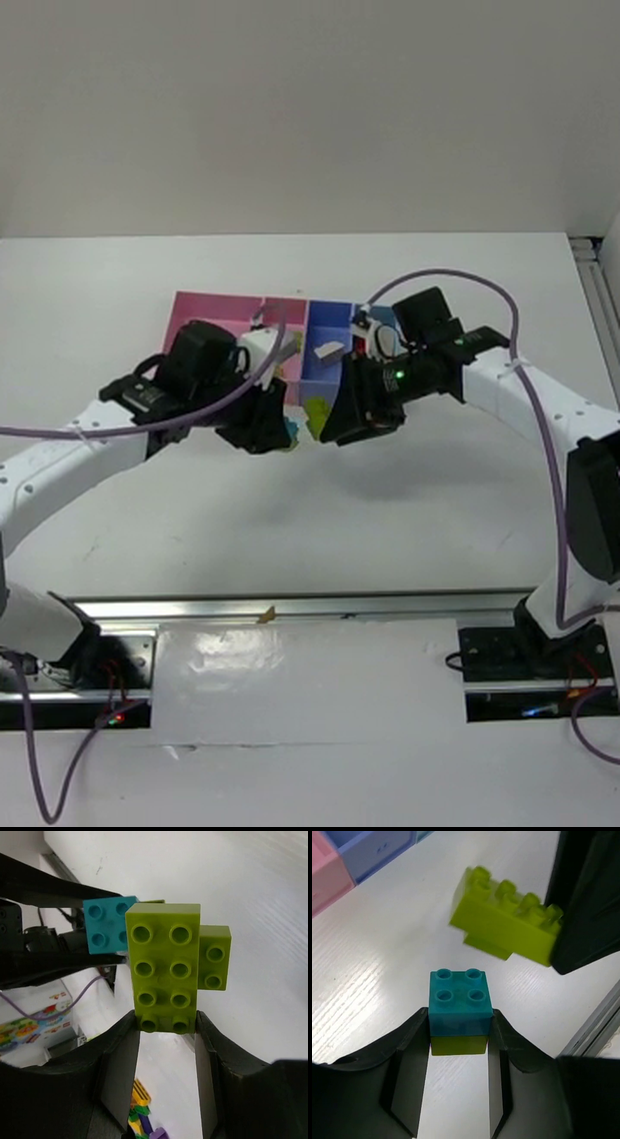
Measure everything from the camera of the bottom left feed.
Estimate the distance between the camera and the long lime green brick at (163, 963). [cm] Roughly is fine. Format: JSON
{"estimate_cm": 11}

The spot at (211, 883) or the spot at (271, 1118): which one is farther away from the camera? Format: JSON
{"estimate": "spot at (211, 883)"}

How long would a straight line from the long lime green brick at (163, 963) to the spot at (241, 876) be? [cm] Roughly is fine. Format: JSON
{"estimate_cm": 16}

Tell me the distance from the viewpoint to the spot at (55, 856). [cm] Roughly is fine. Format: JSON
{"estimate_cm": 63}

